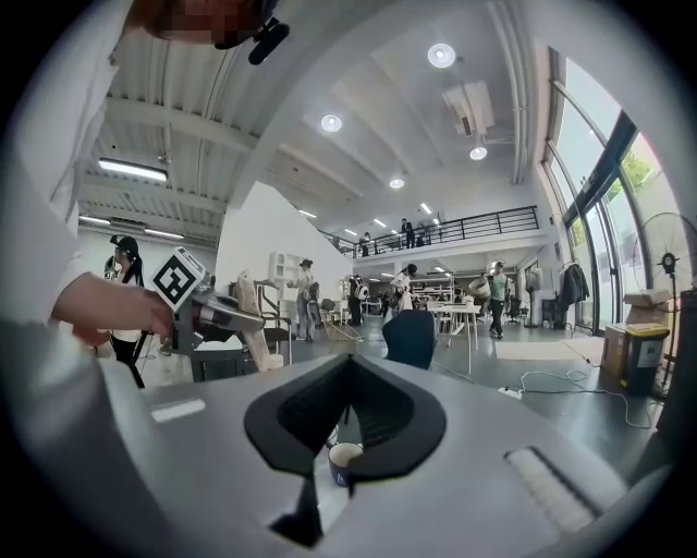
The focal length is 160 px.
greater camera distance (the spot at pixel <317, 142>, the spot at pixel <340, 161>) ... The spot at pixel <340, 161>
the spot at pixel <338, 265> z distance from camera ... 5.26 m
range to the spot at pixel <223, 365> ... 1.33 m
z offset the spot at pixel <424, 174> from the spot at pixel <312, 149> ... 1.12 m
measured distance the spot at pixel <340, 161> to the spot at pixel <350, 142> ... 0.98 m
